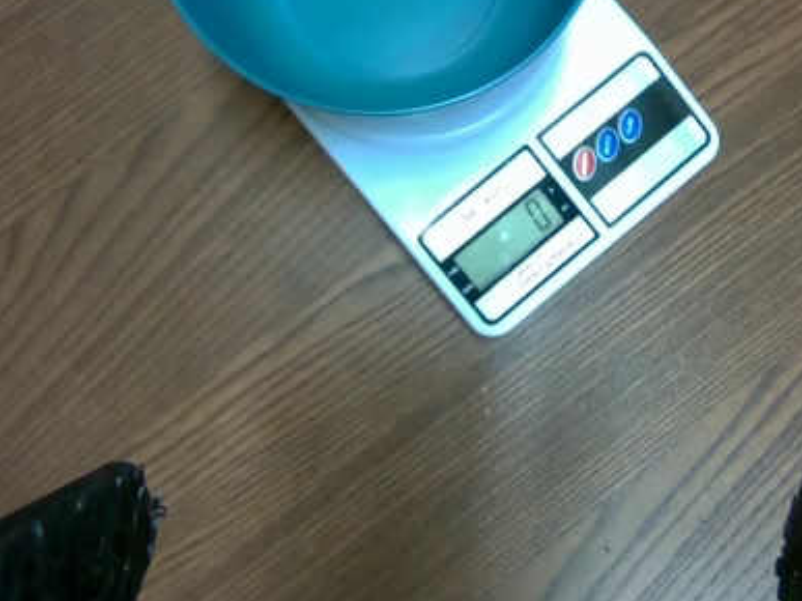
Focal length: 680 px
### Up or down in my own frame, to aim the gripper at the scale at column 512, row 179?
Down.

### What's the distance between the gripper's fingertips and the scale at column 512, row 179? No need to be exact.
~232mm.

